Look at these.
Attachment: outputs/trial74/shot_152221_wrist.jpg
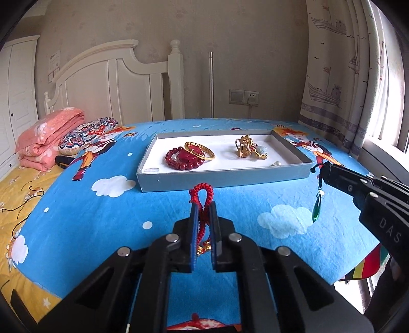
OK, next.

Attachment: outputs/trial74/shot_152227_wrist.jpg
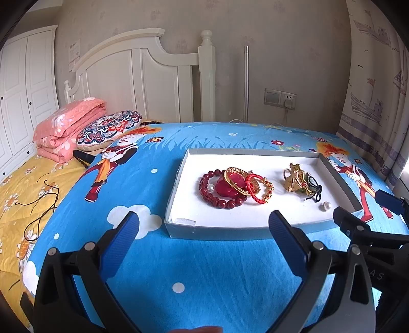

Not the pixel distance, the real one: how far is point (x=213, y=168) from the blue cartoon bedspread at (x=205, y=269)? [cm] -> 17.6cm
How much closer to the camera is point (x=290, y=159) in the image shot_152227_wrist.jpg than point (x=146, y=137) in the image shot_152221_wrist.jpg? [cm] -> 13.1cm
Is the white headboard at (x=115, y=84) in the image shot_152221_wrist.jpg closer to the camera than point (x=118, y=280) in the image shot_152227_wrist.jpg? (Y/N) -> N
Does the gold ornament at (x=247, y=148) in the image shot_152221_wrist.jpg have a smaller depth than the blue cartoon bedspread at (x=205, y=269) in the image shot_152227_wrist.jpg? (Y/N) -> N
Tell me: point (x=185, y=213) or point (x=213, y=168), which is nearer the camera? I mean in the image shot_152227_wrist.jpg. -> Point (x=185, y=213)
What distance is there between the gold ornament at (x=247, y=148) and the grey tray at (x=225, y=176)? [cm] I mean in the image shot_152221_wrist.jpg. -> 9.7cm
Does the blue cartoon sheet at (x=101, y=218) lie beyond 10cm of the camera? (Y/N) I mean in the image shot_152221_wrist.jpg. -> Y
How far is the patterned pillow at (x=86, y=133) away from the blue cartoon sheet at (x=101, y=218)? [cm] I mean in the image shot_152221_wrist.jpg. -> 62.2cm
